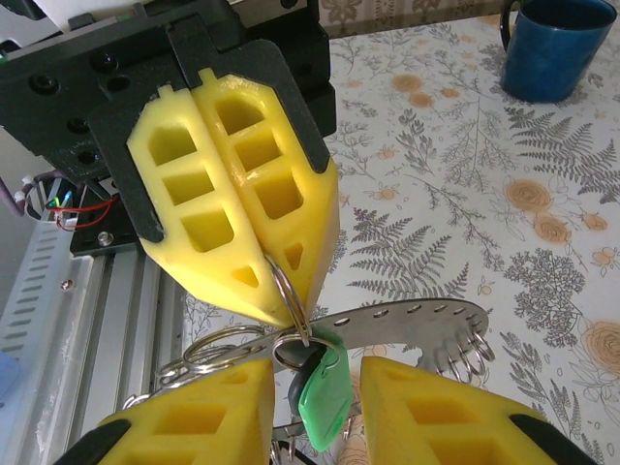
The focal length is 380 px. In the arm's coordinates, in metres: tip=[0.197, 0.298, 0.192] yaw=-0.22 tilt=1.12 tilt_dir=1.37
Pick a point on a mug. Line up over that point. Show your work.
Mug: pixel (558, 34)
Spot straight below the gripper: (318, 385)
Gap right in the image ~ 0.240 m
Gap up in the image ~ 0.347 m
Image right, in the arm's axes = (cos(yaw), sin(yaw)) = (cos(-0.22), sin(-0.22)) = (0.976, -0.218)
Image up, in the arm's axes = (-sin(yaw), cos(yaw)) = (0.218, 0.976)
Move = gap right * image right + gap up * image up = 0.240 * (0.976, -0.218) + 0.347 * (0.218, 0.976) = (0.310, 0.286) m
Target = tip + move = (0.197, 0.298) + (0.310, 0.286) = (0.507, 0.584) m
Distance to move = sqrt(0.310**2 + 0.286**2) = 0.422 m
Lined up to begin with (within 0.02 m)? 0.422 >= 0.02, so no
